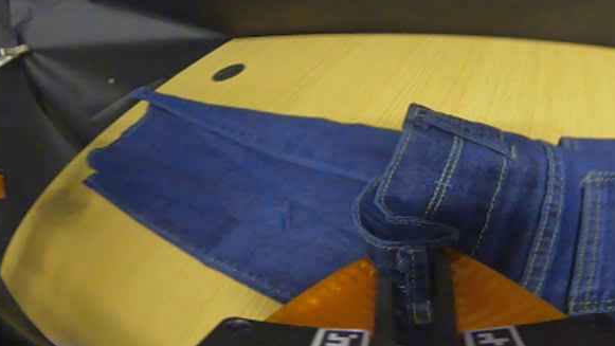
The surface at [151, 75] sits 68 centimetres from the camera.
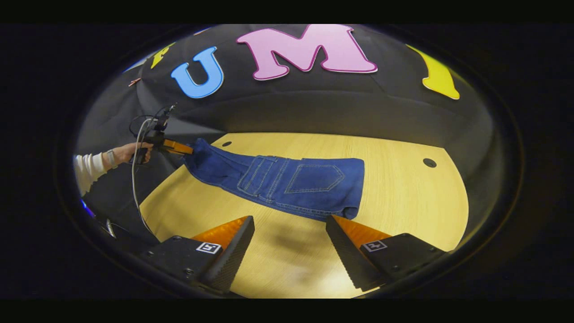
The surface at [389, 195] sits 28 centimetres from the camera.
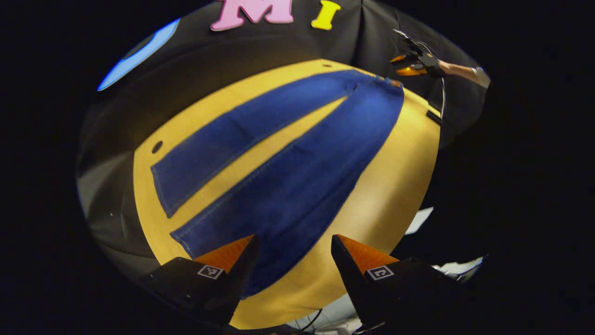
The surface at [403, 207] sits 21 centimetres from the camera.
